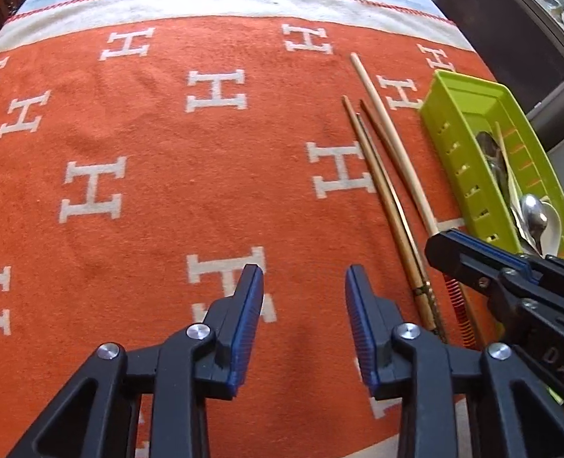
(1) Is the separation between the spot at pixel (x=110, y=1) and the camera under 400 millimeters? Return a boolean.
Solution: true
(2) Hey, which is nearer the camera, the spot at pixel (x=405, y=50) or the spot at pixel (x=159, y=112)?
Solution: the spot at pixel (x=159, y=112)
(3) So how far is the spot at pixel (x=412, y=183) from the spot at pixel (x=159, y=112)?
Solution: about 196 millimeters
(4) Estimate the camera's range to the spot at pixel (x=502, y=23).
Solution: about 531 millimeters
